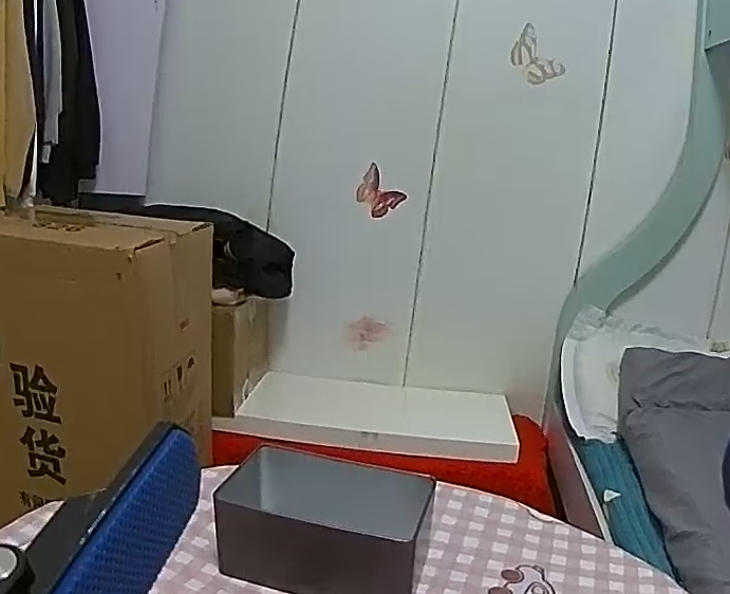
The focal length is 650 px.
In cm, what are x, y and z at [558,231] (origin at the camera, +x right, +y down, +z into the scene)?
(47.4, -15.8, 155.7)

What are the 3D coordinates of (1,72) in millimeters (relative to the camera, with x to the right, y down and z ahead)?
(-751, -425, 1121)

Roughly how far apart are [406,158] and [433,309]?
382 mm

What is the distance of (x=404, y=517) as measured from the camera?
484 millimetres

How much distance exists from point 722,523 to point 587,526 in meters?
0.312

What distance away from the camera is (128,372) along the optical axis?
3.246ft

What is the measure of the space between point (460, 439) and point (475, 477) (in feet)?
0.305

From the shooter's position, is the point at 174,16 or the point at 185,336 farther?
the point at 174,16

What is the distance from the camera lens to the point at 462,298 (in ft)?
5.332

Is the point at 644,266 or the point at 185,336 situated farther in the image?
the point at 644,266

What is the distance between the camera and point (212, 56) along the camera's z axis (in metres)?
1.557

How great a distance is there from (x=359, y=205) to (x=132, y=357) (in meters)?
0.782

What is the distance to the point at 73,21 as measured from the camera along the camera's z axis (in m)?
1.347

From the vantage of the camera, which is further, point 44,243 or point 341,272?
point 341,272

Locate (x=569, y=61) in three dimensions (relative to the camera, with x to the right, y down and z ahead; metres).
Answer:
(0.489, -0.569, 1.459)

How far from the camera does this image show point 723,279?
152.1cm

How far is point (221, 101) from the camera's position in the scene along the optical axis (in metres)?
1.580

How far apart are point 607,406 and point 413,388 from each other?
0.512m

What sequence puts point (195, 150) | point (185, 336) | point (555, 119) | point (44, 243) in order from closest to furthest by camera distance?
point (44, 243) → point (185, 336) → point (555, 119) → point (195, 150)

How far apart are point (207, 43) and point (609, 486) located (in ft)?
4.527

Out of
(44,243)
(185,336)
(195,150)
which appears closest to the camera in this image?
(44,243)

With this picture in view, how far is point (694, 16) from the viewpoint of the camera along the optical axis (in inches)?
54.54

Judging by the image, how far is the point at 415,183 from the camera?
61.94 inches
